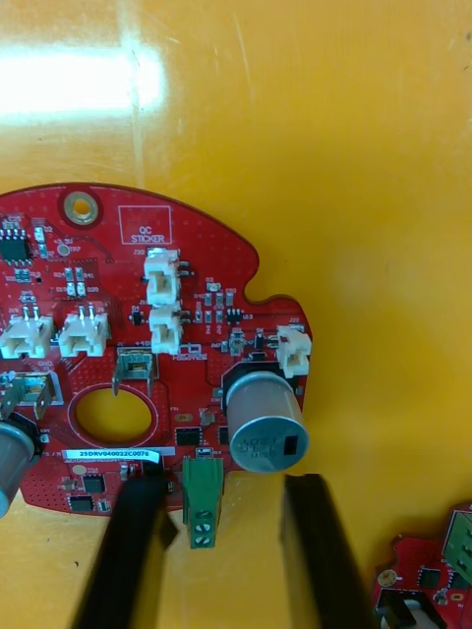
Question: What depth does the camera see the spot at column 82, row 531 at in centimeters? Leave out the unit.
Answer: 11.1

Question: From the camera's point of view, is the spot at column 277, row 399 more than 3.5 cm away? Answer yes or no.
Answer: Yes.

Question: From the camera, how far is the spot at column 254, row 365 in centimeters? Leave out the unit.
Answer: 8.7

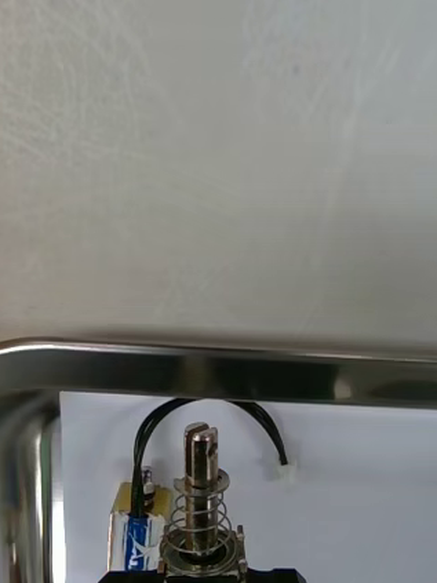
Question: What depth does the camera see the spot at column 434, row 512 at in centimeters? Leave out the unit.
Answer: 16.1

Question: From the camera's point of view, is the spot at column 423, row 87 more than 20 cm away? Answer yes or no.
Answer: No.

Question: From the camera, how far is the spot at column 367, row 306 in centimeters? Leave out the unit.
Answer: 14.8

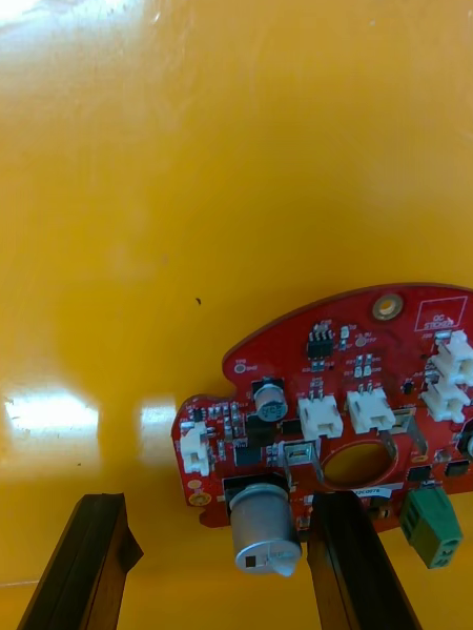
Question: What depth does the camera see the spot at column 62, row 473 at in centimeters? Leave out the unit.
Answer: 10.7

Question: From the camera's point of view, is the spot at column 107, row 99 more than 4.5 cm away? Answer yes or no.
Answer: Yes.

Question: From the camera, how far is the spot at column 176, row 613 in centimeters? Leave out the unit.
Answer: 12.4

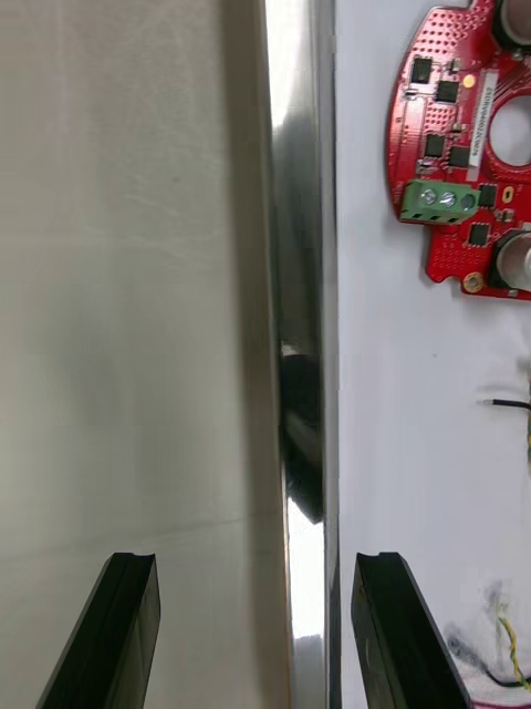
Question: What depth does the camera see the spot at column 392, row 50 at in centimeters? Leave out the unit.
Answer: 11.7

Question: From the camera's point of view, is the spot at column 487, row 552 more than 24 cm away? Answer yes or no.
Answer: No.

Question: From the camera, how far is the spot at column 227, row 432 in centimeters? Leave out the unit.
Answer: 14.1

